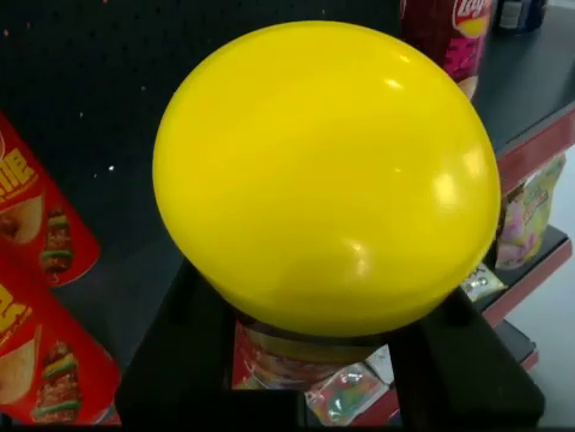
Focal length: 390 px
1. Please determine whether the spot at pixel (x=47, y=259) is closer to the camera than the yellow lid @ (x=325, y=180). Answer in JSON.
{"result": false}
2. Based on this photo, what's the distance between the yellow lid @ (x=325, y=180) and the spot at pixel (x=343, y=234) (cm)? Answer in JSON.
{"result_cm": 1.0}
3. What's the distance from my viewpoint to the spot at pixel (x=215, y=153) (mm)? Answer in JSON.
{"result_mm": 72}
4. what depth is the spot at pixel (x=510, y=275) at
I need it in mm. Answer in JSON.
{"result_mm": 794}
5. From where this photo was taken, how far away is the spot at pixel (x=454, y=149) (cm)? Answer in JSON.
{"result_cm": 7.5}
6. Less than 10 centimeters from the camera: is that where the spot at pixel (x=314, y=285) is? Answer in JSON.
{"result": true}
